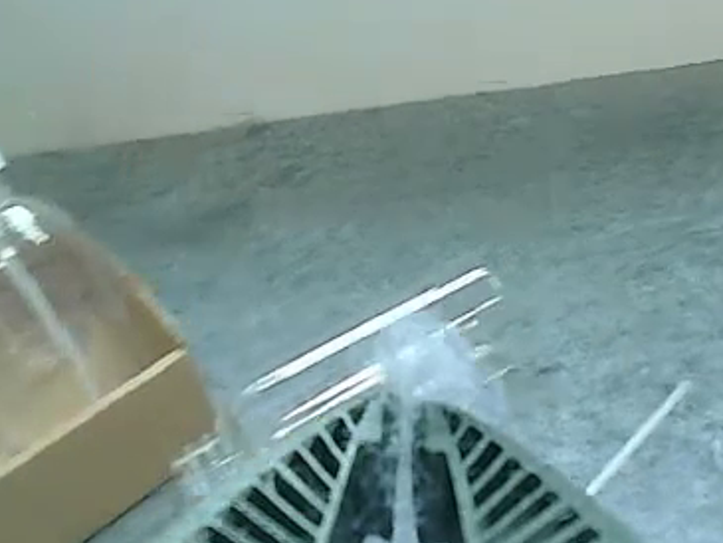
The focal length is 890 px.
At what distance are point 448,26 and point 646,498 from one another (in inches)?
11.16

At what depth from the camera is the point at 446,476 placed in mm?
115

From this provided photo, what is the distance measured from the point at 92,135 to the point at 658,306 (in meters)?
0.38

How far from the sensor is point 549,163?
392mm

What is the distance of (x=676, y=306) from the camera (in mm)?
295

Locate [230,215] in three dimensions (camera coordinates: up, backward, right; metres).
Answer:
(0.027, -0.441, -0.063)

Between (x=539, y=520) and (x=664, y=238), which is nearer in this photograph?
(x=539, y=520)

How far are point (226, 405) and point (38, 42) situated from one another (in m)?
0.30

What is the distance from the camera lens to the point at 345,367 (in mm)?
326

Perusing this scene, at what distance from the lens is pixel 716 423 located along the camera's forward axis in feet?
0.83

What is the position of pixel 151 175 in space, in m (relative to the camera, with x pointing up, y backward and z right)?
(0.053, -0.504, -0.114)

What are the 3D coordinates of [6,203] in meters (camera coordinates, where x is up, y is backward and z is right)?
(0.020, -0.278, -0.104)

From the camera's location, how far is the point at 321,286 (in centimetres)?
37.1

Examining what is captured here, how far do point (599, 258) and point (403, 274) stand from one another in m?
0.08

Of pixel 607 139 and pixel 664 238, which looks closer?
pixel 664 238

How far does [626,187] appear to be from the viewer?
358 mm

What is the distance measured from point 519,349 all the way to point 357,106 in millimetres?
232

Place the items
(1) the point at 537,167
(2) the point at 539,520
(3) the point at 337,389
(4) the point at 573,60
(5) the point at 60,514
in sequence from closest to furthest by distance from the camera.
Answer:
1. (2) the point at 539,520
2. (5) the point at 60,514
3. (3) the point at 337,389
4. (1) the point at 537,167
5. (4) the point at 573,60

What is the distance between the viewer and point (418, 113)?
1.537ft

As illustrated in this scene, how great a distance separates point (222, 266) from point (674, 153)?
20.4 cm

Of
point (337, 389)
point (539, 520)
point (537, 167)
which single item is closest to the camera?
point (539, 520)

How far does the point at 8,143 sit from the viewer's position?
582 mm

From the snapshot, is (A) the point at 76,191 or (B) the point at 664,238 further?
(A) the point at 76,191
